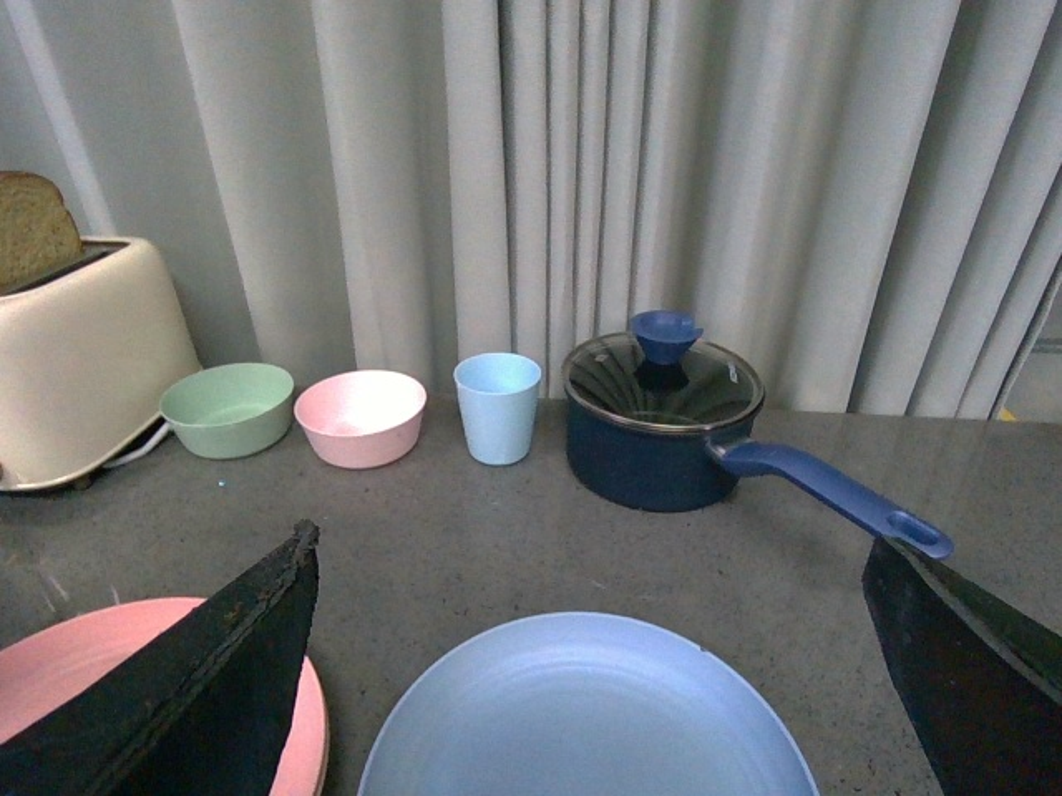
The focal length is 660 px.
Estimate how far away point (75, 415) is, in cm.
53.3
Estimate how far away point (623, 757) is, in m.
0.355
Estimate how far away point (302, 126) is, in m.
0.600
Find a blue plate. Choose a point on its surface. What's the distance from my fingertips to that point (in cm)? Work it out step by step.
Where the fingertips would meet: at (583, 554), depth: about 10.0 cm
Blue plate: at (589, 715), depth: about 37.6 cm
Forward = object depth - fingertip depth = 37.6 - 10.0 = 27.6 cm
Right of the fingertips: about 2.5 cm
Down from the fingertips: about 15.4 cm
Straight-line distance = sqrt(forward^2 + right^2 + down^2) = sqrt(27.6^2 + 2.5^2 + 15.4^2) = 31.7 cm
